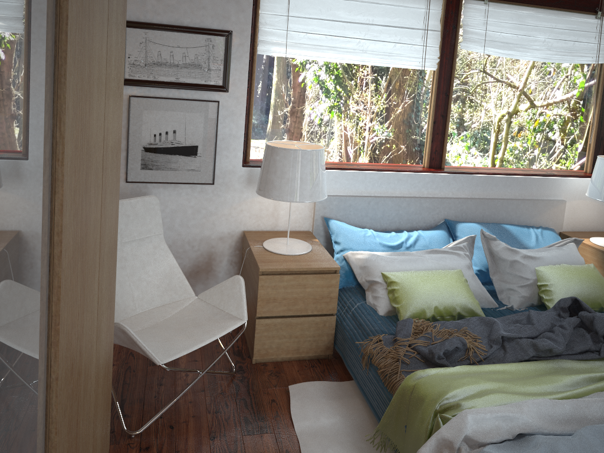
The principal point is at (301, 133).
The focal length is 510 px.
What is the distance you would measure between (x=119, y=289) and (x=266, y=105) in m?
1.38

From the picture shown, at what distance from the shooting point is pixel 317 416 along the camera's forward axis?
7.36 feet

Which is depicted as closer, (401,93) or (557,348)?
(557,348)

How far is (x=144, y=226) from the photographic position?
2654 mm

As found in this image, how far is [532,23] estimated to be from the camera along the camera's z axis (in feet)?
11.8

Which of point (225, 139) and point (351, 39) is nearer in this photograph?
point (225, 139)

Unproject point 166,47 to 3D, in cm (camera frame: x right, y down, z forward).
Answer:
(-77, -48, 290)

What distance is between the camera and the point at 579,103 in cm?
383

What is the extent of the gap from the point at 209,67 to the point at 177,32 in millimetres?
261

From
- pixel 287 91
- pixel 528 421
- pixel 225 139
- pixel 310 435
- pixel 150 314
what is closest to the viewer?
pixel 528 421

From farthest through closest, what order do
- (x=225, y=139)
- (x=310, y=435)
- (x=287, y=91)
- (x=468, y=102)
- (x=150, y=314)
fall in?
1. (x=468, y=102)
2. (x=287, y=91)
3. (x=225, y=139)
4. (x=150, y=314)
5. (x=310, y=435)

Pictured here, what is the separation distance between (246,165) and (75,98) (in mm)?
2389

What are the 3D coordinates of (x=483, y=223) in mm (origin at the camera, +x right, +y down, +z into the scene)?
(1213, 601, 3431)

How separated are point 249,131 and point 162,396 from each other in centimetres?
153

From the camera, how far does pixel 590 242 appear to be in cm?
350

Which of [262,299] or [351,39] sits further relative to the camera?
[351,39]

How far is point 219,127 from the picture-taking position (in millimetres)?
3065

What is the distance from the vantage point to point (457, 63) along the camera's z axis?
11.6 ft

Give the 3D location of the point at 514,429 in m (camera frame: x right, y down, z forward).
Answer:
(0.71, 0.99, 1.73)

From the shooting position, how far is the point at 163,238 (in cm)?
274

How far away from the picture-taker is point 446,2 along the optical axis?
11.3ft

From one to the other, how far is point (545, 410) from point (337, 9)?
2365mm

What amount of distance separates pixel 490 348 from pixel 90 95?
204 cm
